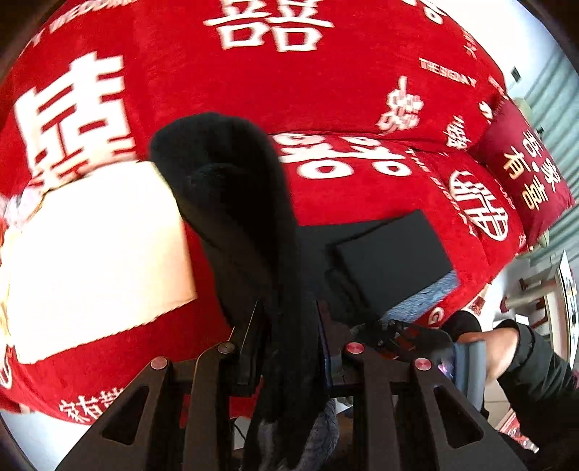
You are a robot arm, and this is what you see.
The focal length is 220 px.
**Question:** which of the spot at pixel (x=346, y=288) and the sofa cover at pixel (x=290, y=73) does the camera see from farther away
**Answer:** sofa cover at pixel (x=290, y=73)

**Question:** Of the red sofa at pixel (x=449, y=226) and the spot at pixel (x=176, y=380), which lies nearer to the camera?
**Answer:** spot at pixel (x=176, y=380)

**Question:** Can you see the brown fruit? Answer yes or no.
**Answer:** No.

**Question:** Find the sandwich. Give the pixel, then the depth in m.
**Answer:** Not visible.

